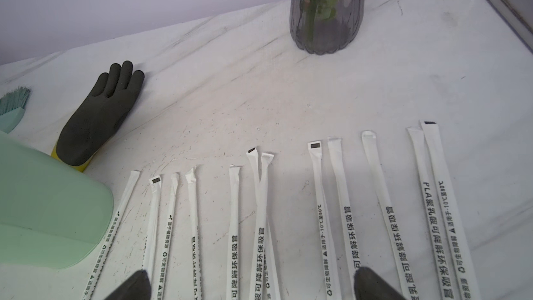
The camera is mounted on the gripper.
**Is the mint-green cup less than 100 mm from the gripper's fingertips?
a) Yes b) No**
b

